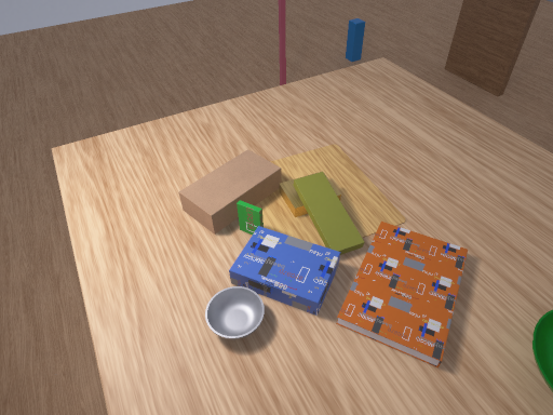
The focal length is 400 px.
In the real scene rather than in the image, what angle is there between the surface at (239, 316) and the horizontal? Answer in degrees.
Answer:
0
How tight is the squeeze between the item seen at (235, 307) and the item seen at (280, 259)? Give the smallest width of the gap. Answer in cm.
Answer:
1.3
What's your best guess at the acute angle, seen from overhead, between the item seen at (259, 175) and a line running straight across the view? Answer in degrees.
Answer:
47
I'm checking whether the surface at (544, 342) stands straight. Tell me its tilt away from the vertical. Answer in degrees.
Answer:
50
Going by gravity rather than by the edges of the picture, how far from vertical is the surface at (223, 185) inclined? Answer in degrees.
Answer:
90
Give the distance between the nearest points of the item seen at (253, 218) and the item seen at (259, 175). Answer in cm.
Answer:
2.6
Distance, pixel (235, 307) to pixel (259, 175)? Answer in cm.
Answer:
29.0
